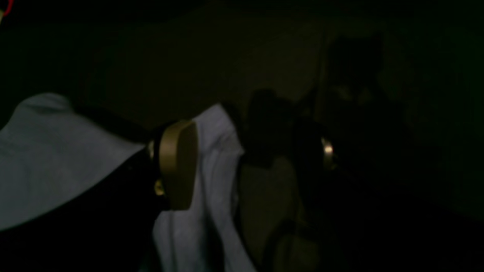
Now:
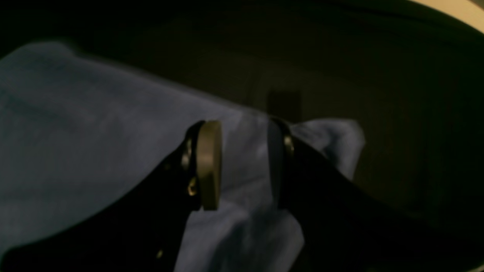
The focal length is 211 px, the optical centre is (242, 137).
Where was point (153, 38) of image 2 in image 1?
[184, 35]
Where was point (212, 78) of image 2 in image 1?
[257, 67]
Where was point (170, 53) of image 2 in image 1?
[204, 49]
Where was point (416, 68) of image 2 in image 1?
out of view
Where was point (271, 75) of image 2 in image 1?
[336, 43]
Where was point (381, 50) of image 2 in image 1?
out of view
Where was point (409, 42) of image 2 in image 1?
out of view
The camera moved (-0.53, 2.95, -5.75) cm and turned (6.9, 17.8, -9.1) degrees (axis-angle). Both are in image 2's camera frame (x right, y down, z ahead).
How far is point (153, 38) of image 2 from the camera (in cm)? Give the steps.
Same point in image 1: (184, 35)
Lens distortion: small
Without the rotation = (184, 35) rotated by (-6.9, -17.8, 9.1) degrees = (128, 40)
Parallax in x = 128 − 153 = -25 px
Pixels from centre = 128 − 242 = -114 px
Depth = (focal length × move right − pixels from centre × move ahead) ÷ parallax = (211 × (-0.53) − (-114) × (-5.75)) ÷ (-25) = (-111.83 − 655.5) ÷ (-25) = -767.33 ÷ (-25) = 30.7 cm
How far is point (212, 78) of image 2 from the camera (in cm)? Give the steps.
Same point in image 1: (257, 67)
Lens distortion: small
Without the rotation = (257, 67) rotated by (-6.9, -17.8, 9.1) degrees = (200, 91)
Parallax in y = 91 − 78 = 13 px
Pixels from centre = 91 − 137 = -46 px
Depth = (focal length × move down − pixels from centre × move ahead) ÷ parallax = (211 × 2.95 − (-46) × (-5.75)) ÷ 13 = (622.45 − 264.5) ÷ 13 = 357.95 ÷ 13 = 27.5 cm
